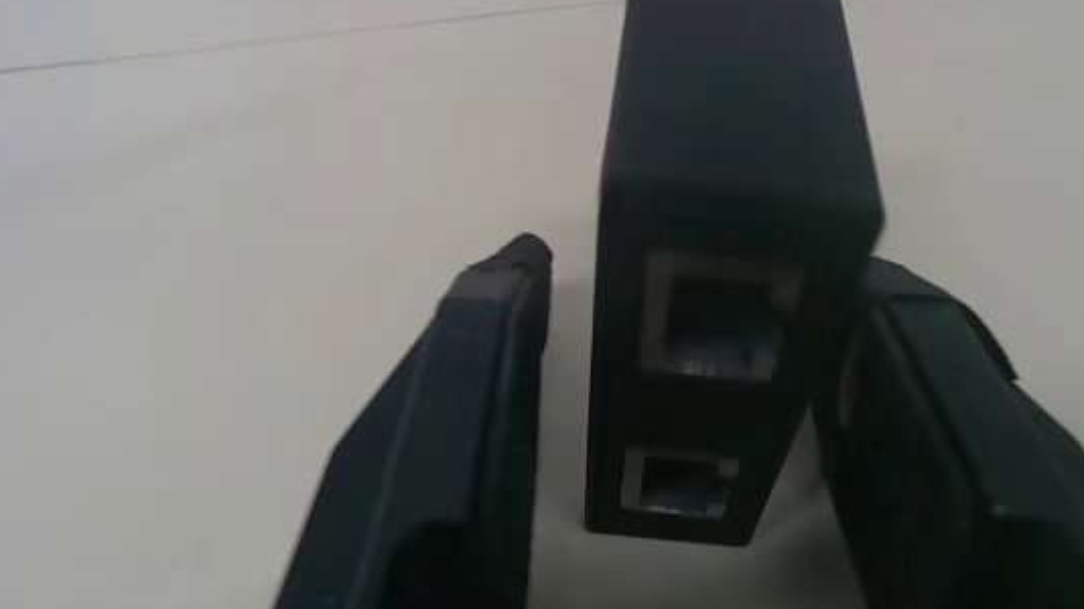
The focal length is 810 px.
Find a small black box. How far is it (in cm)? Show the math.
Position in the image: (741, 216)
Edges: (601, 206), (877, 234)
Size in pixels = √((877 - 601)² + (234 - 206)²) = 277 px
Physical size ≈ 2.3 cm
Depth = focal length × physical size / size in pixels = 810 × 2.3 / 277 = 6.7 cm
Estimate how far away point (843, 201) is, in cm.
6.6
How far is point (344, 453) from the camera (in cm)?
6.5
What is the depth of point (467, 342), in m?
0.074
